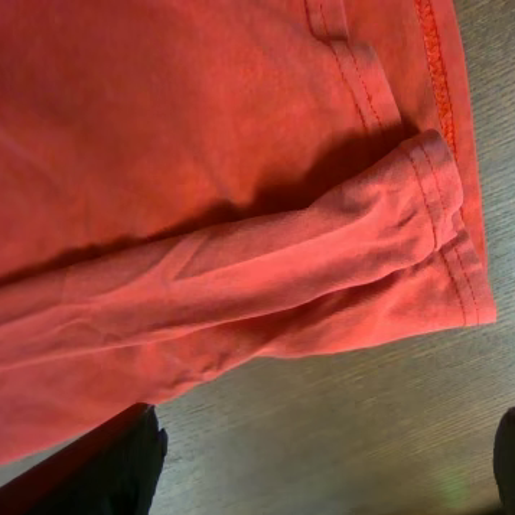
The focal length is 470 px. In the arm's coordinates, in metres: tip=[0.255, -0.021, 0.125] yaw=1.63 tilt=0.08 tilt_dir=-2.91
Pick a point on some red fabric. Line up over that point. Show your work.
Red fabric: pixel (176, 194)
Where the gripper would land: (333, 240)
Gap right in the picture ≈ -0.071 m
Gap up in the picture ≈ 0.018 m
Picture right, in the arm's axes = (cos(yaw), sin(yaw)) = (cos(1.63), sin(1.63)) = (-0.059, 0.998)
Picture up, in the arm's axes = (-sin(yaw), cos(yaw)) = (-0.998, -0.059)
Move = gap right · picture right + gap up · picture up = -0.071 · (-0.059, 0.998) + 0.018 · (-0.998, -0.059) = (-0.014, -0.072) m
Goal = tip + move = (0.255, -0.021) + (-0.014, -0.072) = (0.241, -0.093) m
Length of the move = √((-0.014)² + (-0.072)²) = 0.073 m
Lined up before moving (within 0.02 m)? 0.073 ≥ 0.02, so no
